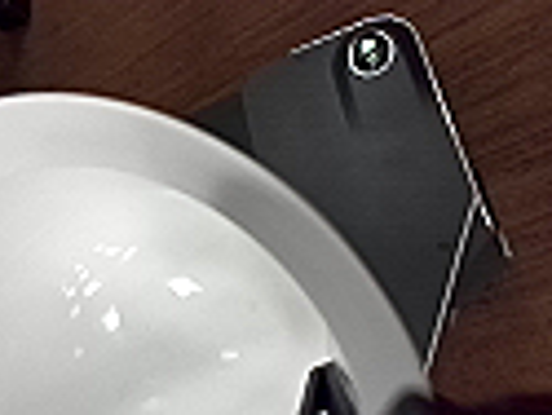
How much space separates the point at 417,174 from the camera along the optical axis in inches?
16.17

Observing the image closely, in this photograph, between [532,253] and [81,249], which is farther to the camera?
[532,253]

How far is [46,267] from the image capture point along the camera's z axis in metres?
0.171

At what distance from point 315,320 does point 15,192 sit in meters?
0.129

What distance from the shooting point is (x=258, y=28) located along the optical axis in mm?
788

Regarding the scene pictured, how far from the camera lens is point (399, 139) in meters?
0.426

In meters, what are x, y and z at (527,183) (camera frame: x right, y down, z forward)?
(0.382, -0.037, 0.584)

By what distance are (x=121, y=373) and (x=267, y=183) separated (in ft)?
0.331

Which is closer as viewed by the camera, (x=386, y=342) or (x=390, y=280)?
(x=386, y=342)

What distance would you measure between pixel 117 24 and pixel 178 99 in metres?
0.245

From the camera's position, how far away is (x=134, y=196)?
16.1 centimetres

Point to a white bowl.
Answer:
[139,275]

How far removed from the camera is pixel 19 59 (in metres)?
1.051

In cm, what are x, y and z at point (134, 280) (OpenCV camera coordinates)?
(-5.8, 3.0, 16.9)

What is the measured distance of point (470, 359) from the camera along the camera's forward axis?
626 millimetres

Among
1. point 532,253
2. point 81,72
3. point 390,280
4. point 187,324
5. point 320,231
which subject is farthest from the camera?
point 81,72

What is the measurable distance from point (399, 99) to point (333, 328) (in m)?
0.357

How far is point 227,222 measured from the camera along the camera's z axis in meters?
0.156
